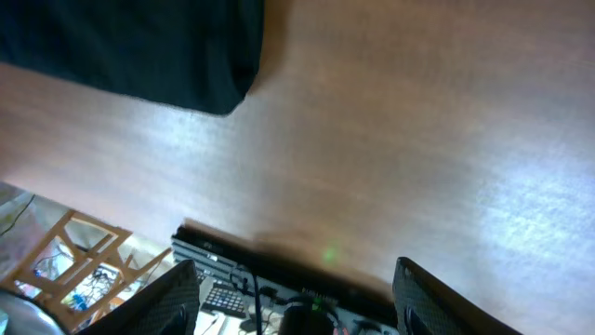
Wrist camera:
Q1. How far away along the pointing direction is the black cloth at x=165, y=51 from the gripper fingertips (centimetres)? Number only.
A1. 15.3

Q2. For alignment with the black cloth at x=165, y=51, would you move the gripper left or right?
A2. left

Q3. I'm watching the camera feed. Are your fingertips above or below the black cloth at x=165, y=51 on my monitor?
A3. below

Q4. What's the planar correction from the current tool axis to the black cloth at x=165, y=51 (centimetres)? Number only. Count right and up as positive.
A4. [-9.3, 5.3]

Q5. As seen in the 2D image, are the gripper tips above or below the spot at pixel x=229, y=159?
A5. below

